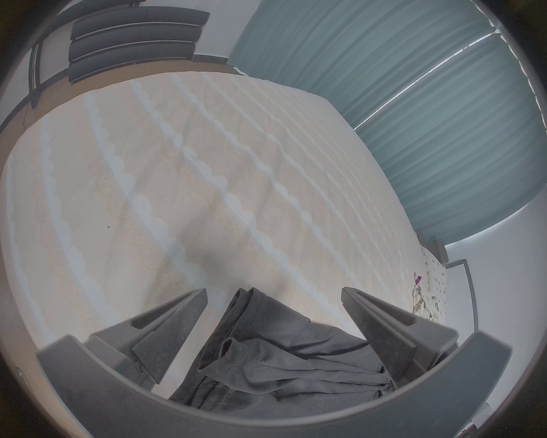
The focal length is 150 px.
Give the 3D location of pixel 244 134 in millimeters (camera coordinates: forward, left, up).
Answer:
(220, 47, 138)

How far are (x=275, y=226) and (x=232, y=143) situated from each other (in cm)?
13.6

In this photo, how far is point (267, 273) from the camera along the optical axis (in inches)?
6.01

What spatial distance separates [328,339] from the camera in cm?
15.4

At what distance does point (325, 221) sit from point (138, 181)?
0.846 feet

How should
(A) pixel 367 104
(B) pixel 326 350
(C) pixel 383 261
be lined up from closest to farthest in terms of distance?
(B) pixel 326 350, (C) pixel 383 261, (A) pixel 367 104

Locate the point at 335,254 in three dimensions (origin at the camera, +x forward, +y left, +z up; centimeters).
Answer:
(22.8, -10.1, -5.8)

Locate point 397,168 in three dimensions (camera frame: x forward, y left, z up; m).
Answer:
(1.117, -1.195, 0.488)

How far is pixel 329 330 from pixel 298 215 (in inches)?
6.51

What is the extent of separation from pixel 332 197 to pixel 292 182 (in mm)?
106

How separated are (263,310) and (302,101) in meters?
0.673

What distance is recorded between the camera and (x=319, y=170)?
30.2 centimetres

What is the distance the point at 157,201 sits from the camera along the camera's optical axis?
0.378 ft

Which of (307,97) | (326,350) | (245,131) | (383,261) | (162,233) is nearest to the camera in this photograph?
(162,233)

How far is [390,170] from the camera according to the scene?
117.7cm

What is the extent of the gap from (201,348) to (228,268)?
2.99 inches

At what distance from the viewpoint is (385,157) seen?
3.716ft

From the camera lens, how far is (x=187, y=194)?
13.5 cm

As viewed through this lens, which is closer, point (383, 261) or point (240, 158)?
point (240, 158)

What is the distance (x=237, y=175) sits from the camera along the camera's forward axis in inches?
7.05

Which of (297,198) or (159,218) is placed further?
(297,198)

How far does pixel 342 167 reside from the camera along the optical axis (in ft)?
1.286

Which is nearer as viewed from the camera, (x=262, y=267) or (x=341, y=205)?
(x=262, y=267)
